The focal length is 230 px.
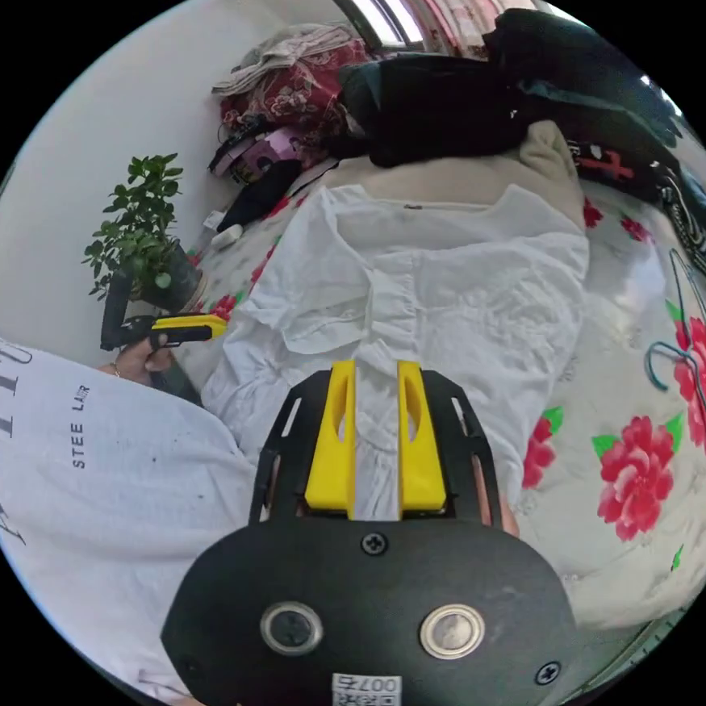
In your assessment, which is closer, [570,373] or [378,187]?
[570,373]

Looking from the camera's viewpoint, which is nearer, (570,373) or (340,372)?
(340,372)

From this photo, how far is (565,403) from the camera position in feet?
0.482

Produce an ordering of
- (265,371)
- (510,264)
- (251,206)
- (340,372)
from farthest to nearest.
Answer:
(251,206) > (265,371) > (510,264) > (340,372)

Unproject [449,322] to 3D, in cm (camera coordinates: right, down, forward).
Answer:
(10.3, -3.4, 22.8)

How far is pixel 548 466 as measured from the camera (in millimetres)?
133

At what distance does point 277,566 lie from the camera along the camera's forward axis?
0.036 m

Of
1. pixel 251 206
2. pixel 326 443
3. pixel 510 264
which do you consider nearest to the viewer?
pixel 326 443

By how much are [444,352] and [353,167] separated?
1.526 feet

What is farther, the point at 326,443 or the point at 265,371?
the point at 265,371

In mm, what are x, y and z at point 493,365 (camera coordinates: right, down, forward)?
(131, 10, 188)

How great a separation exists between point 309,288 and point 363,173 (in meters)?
0.290

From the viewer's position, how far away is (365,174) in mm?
376

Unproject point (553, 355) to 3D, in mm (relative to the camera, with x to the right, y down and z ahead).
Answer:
(189, -1, 164)

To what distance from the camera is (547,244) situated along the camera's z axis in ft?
0.636

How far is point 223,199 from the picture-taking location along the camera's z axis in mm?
800

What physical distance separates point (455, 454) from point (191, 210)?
1200 mm

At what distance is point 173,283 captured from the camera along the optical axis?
1.595 feet

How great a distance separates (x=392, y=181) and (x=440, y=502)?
1.442ft

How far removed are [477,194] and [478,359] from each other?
242 mm

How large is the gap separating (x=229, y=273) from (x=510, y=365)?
628 millimetres

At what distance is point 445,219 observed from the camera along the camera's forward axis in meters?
0.257

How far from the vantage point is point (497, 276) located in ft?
0.717
